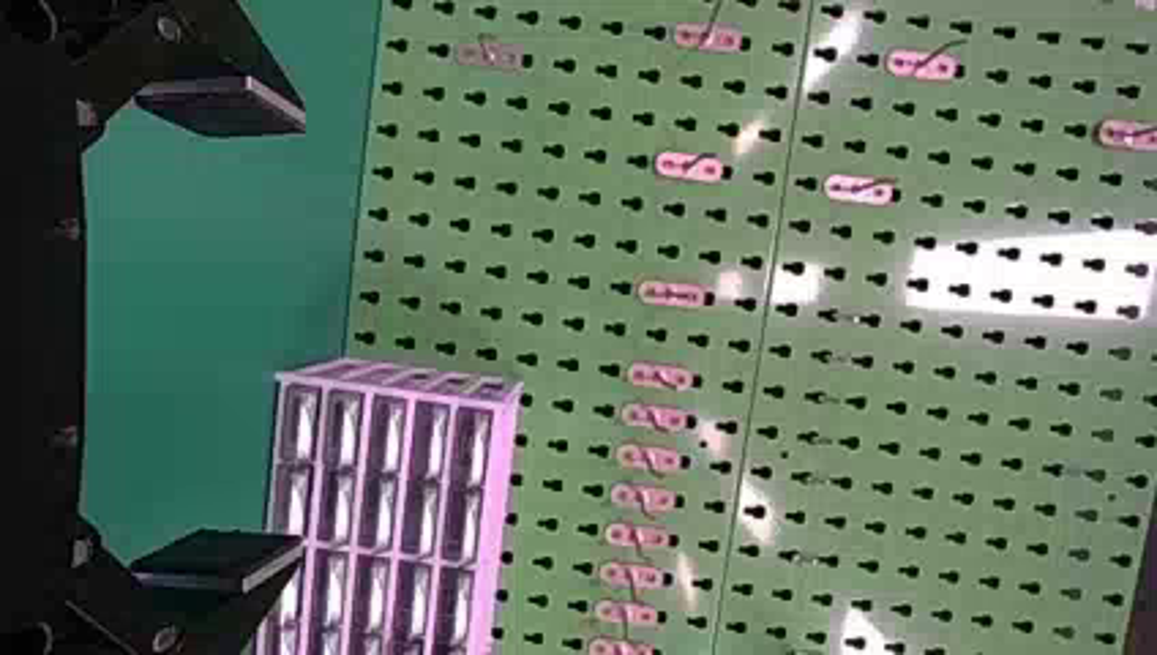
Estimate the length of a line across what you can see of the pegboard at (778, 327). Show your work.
Real size ≈ 93.8 cm
Edges: (350, 327), (1144, 327)
Size in the image = 1144 − 350 = 794 px
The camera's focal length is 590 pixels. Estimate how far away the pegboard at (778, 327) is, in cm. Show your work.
Depth = focal length × real size / size in the image = 590 × 93.8 / 794 = 69.7 cm
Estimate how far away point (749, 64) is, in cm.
67.7
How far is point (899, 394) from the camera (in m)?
0.70
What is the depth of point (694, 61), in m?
0.68
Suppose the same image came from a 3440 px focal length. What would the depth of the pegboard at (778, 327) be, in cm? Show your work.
Depth = focal length × real size / size in the image = 3440 × 93.8 / 794 = 406.4 cm
